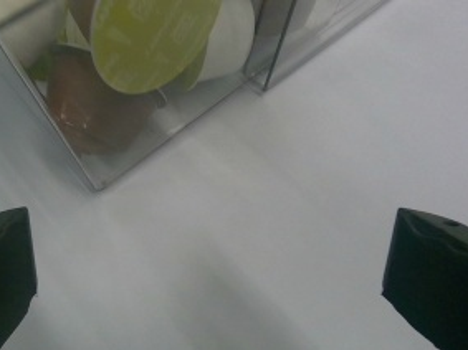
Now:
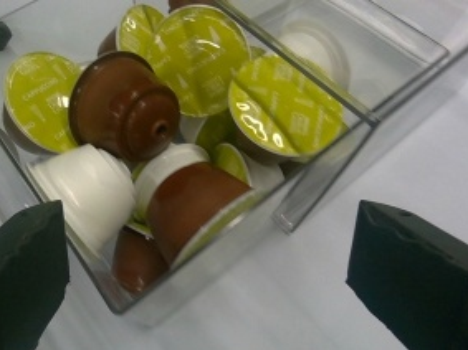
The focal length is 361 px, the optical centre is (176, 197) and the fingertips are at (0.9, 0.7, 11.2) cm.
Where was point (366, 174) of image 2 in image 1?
[350, 34]
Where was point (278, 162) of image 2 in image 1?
out of view
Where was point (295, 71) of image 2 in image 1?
out of view
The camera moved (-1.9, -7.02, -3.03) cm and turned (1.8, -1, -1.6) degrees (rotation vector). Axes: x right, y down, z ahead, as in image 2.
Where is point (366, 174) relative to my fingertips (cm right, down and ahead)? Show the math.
In image 1: (350, 34)
Lens distortion: small
Corrected for the turn = (350, 34) rotated by (-1.8, 1, 1.6) degrees = (360, 51)
Disparity in y = 51 - 174 = -123 px
Pixels from centre = 51 - 197 = -146 px
Depth = (focal length × move down - pixels from centre × move ahead) / disparity = (361 × (-7.02) - (-146) × (-3.03)) / (-123) = (-2534.22 - 442.38) / (-123) = -2976.6 / (-123) = 24.2 cm
Right of the camera = (x - centre x) × depth / focal length = (366 - 176) × 24.2 / 361 = 12.7 cm
Down from the camera = (y - centre y) × depth / focal length = (174 - 197) × 24.2 / 361 = -1.5 cm
From the fingertips = (right, down, depth) - fingertips = (12.7, -1.5, 24.2) - (0.9, 0.7, 11.2) = (11.8, -2.2, 13.0) cm
Would closing now pinch that exact spot? no
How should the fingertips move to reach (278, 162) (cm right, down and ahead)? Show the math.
In image 1: out of view, so can't triangulate
Depth ≈ 16.9 cm
Right of the camera = (x - centre x) × depth / focal length = (278 - 176) × 16.9 / 361 = 4.8 cm
Down from the camera = (y - centre y) × depth / focal length = (162 - 197) × 16.9 / 361 = -1.6 cm
From the fingertips = (right, down, depth) - fingertips = (4.8, -1.6, 16.9) - (0.9, 0.7, 11.2) = (3.9, -2.3, 5.7) cm
Would closing now pinch that exact spot? no
